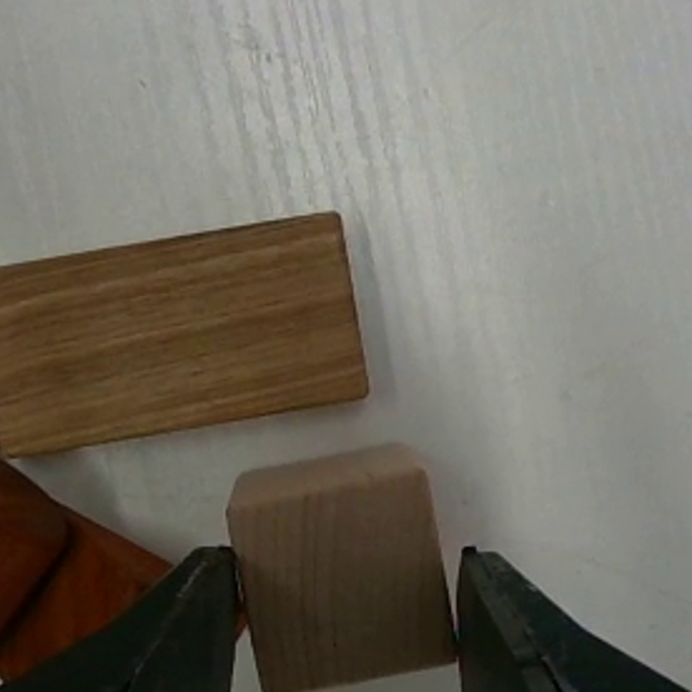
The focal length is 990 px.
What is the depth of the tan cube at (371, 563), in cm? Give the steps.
Real span ~ 2.9 cm
Endpoints: (245, 587), (440, 551)
Span in the image = sqrt((440 - 245)**2 + (587 - 551)**2) = 198 px
Distance from the camera = focal length * real span / span in the image = 990 * 2.9 / 198 = 14.5 cm
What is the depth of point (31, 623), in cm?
15.7
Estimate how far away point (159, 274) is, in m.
0.15
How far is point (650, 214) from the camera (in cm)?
16.9
